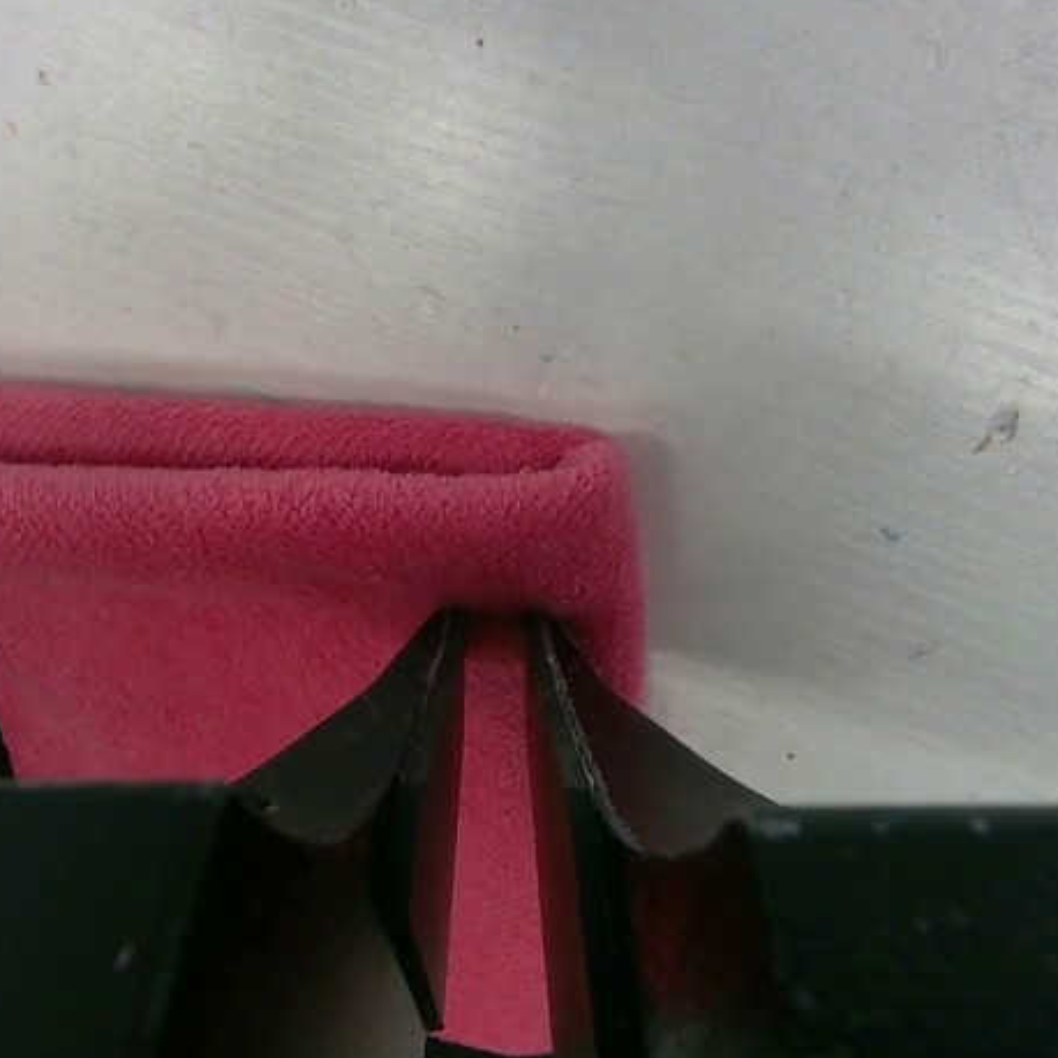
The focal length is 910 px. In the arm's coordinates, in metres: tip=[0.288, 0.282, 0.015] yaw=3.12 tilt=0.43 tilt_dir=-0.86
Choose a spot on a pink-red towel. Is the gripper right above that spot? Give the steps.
Pink-red towel: at (252, 534)
Going straight down, the gripper lands at: (492, 634)
Offset right in the image ~ -0.031 m
Offset up in the image ~ 0.022 m
Image right, in the arm's axes = (cos(yaw), sin(yaw)) = (cos(3.12), sin(3.12)) = (-1.000, 0.022)
Image up, in the arm's axes = (-sin(yaw), cos(yaw)) = (-0.022, -1.000)
Move = offset right * image right + offset up * image up = -0.031 * (-1.000, 0.022) + 0.022 * (-0.022, -1.000) = (0.031, -0.023) m
Target = tip + move = (0.288, 0.282) + (0.031, -0.023) = (0.319, 0.259) m
Length of the move = sqrt(0.031**2 + (-0.023)**2) = 0.039 m
Lined up (within 0.02 m)? 0.039 >= 0.02, so no
